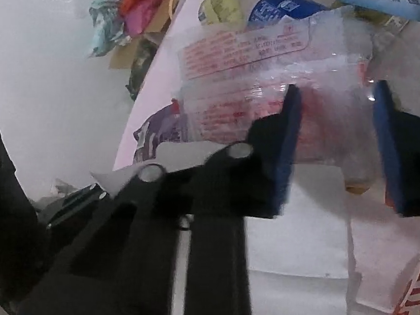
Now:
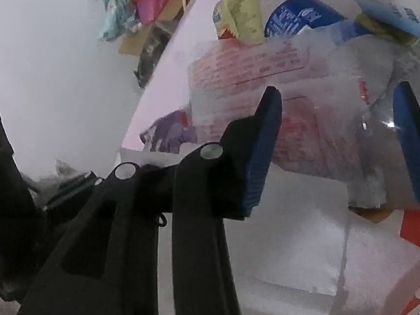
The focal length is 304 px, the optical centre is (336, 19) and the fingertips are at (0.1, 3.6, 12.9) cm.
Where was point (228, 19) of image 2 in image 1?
[212, 16]
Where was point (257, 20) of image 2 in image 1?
[239, 14]
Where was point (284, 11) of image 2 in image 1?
[264, 5]
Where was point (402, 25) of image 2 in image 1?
[370, 4]
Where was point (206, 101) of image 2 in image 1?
[200, 86]
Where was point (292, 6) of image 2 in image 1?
out of view
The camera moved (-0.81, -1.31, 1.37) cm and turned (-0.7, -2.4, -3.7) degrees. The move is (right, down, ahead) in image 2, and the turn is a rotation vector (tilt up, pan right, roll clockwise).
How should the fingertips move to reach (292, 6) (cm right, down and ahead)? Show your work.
In image 1: out of view, so can't triangulate
Depth by eye ≈ 20.6 cm
Right of the camera = (x - centre x) × depth / focal length = (292 - 336) × 20.6 / 304 = -3.0 cm
Down from the camera = (y - centre y) × depth / focal length = (6 - 19) × 20.6 / 304 = -0.9 cm
Offset = (right, down, depth) - fingertips = (-3.0, -0.9, 20.6) - (0.1, 3.6, 12.9) = (-3.1, -4.5, 7.7) cm
Is that point where the fingertips would close? no
